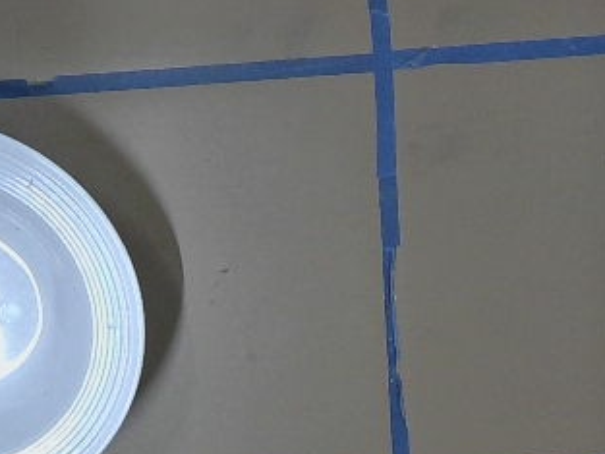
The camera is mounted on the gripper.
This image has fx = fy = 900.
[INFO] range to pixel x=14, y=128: 486mm
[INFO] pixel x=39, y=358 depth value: 507mm
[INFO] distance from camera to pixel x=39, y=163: 458mm
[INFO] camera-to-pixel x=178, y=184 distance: 492mm
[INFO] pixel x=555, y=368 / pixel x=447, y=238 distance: 98mm
